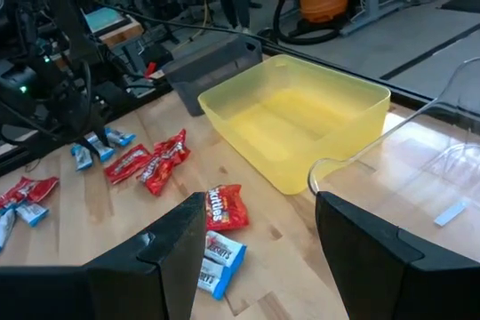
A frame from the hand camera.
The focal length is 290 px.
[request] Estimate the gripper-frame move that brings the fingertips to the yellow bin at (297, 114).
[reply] 7.8 centimeters to the right, 4.1 centimeters down, 36.4 centimeters forward
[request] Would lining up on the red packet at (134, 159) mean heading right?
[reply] no
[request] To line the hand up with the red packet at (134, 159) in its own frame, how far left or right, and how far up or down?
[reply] 18.6 centimeters to the left, 11.2 centimeters down
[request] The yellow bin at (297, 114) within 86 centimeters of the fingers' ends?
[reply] yes
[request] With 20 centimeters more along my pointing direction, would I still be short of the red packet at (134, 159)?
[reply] yes
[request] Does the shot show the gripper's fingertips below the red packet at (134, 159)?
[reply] yes
